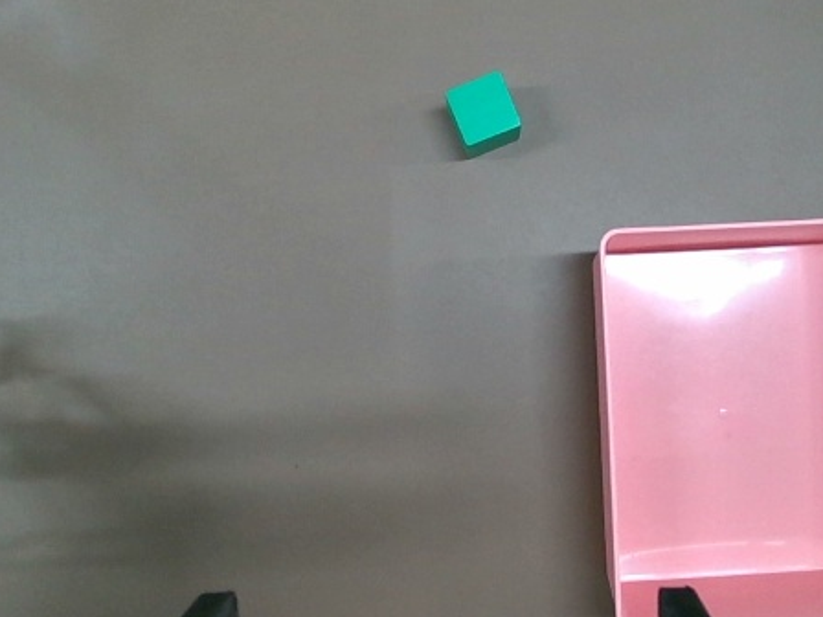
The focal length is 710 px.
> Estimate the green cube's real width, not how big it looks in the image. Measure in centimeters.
About 5.3cm
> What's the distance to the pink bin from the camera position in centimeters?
About 57.4cm
